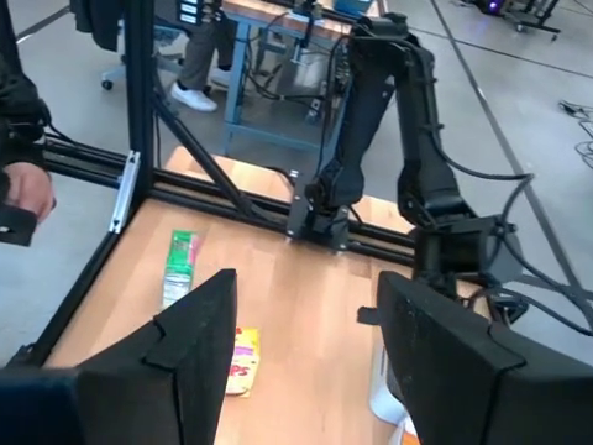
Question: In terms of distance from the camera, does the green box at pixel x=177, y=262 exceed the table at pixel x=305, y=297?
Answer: Nope.

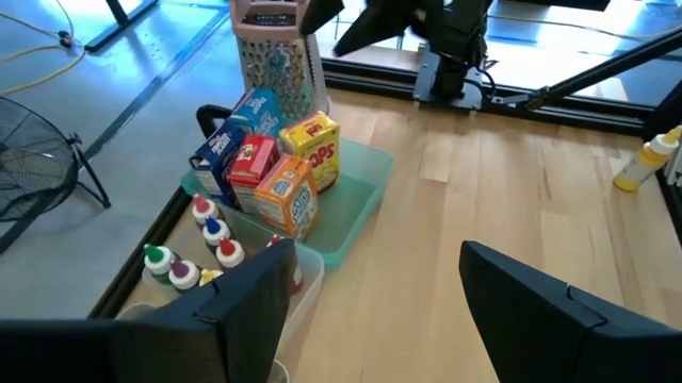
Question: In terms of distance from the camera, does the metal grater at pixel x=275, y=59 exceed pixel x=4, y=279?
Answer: Nope.

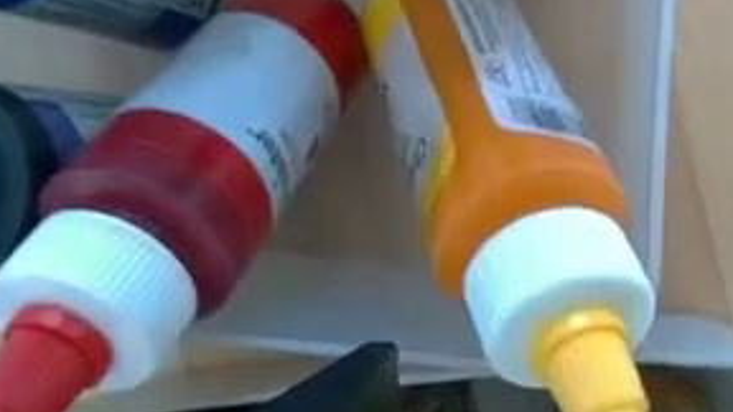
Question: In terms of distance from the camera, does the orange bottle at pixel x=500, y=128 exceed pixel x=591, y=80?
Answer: Nope.

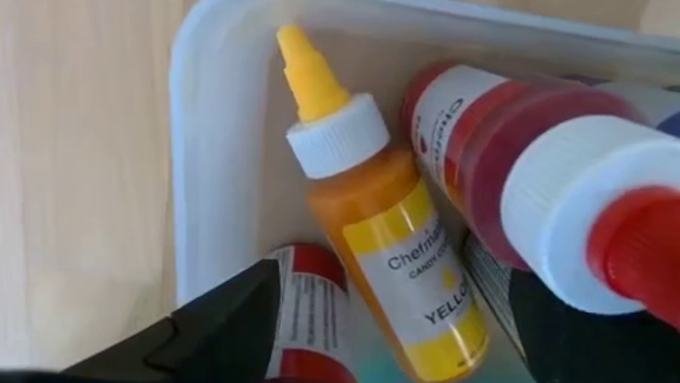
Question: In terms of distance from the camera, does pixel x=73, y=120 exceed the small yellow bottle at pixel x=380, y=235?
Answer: Yep.

